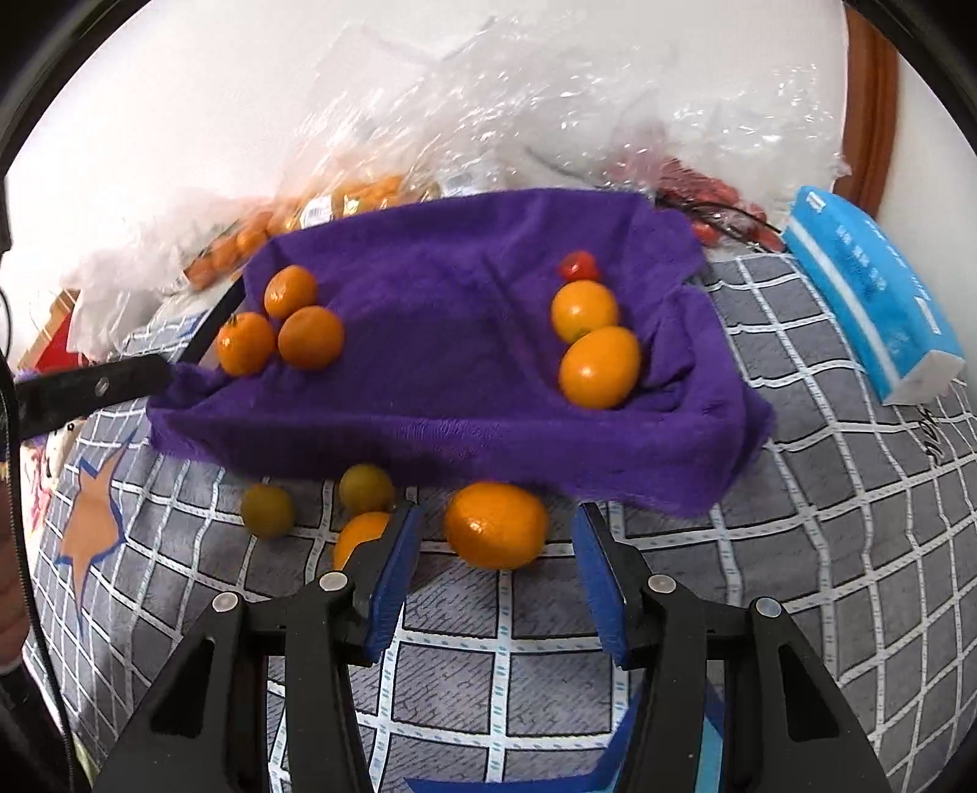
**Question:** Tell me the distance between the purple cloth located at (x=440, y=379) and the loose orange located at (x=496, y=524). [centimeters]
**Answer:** Looks like 9.1 cm.

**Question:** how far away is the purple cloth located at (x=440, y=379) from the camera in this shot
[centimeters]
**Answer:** The purple cloth located at (x=440, y=379) sits about 18.6 cm away.

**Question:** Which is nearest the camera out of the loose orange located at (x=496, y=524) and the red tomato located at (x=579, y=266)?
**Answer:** The loose orange is nearer.

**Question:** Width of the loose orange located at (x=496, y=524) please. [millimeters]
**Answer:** Looks like 35 mm.

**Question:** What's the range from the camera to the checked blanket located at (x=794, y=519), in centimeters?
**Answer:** Its depth is about 11.3 cm.

